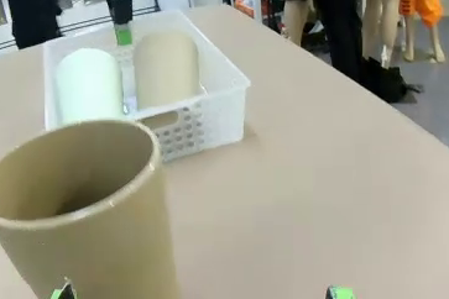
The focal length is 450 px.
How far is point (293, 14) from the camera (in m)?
2.36
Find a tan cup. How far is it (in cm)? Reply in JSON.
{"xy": [93, 237], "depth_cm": 16.4}
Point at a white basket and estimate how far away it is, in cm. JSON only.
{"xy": [207, 121], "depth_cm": 45.8}
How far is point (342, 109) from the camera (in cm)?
52.3
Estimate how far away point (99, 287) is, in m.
0.18
